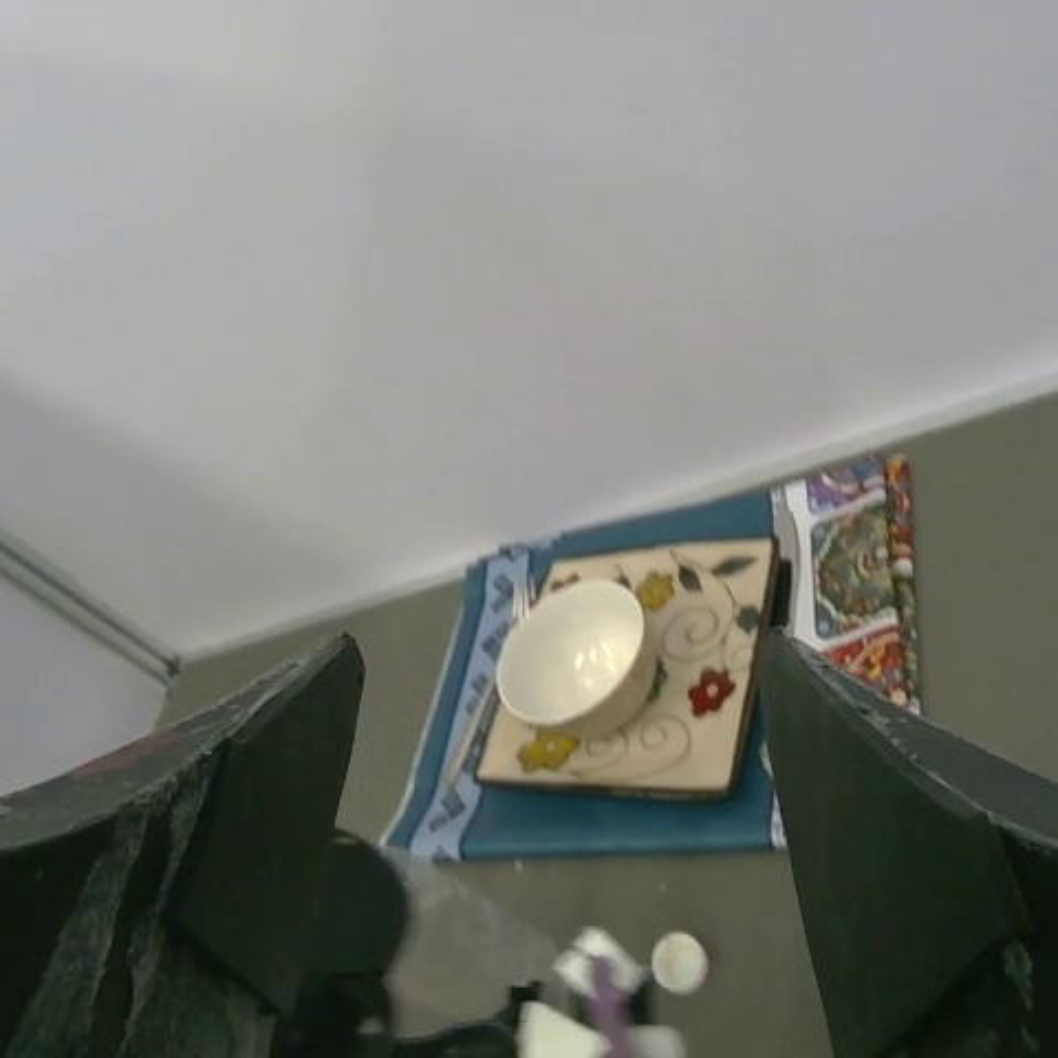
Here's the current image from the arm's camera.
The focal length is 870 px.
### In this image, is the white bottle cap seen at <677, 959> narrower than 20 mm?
No

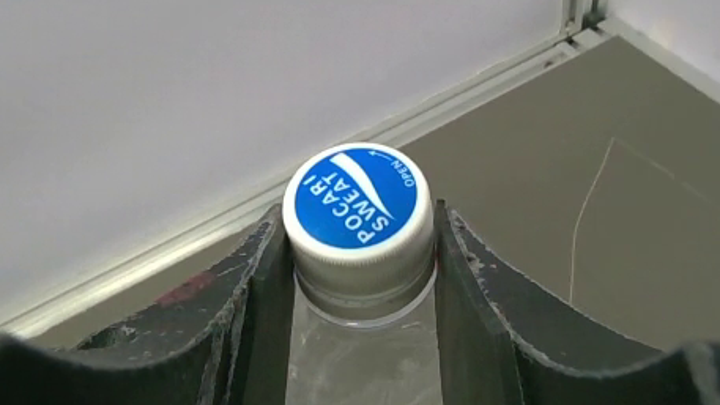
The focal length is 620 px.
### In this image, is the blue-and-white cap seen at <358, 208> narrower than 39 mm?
Yes

